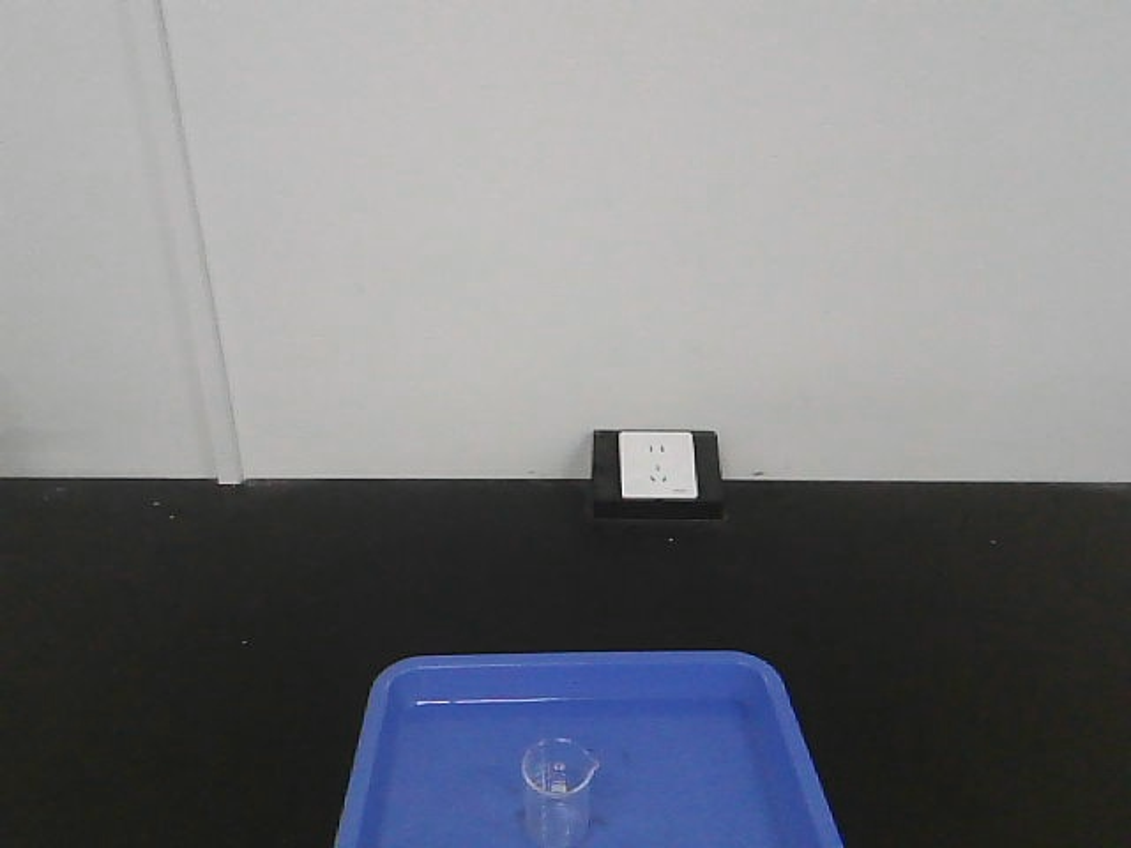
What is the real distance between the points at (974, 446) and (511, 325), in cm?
57.7
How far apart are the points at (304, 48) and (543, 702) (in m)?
0.668
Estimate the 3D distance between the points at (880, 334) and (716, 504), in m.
0.270
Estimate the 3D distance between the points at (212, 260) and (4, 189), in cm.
21.5
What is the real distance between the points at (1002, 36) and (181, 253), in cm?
87.4
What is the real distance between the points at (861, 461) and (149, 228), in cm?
85.7
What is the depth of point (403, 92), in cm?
87.8
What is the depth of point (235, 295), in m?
0.973
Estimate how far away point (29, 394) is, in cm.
101.6
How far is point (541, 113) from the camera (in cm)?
88.4
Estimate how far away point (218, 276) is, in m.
0.964
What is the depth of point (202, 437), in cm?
105.0
